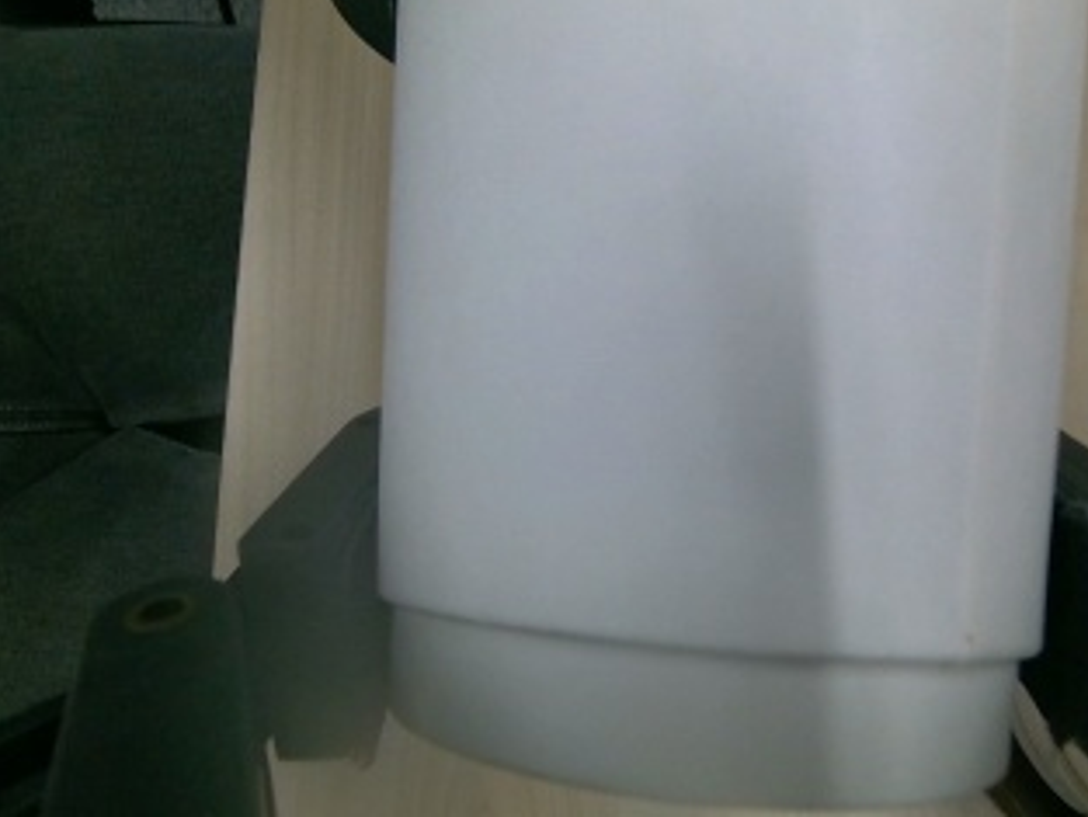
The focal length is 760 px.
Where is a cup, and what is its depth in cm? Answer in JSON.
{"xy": [714, 332], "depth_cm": 6.3}
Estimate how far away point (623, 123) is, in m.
0.063
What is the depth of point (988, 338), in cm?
6.6
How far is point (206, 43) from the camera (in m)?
0.317
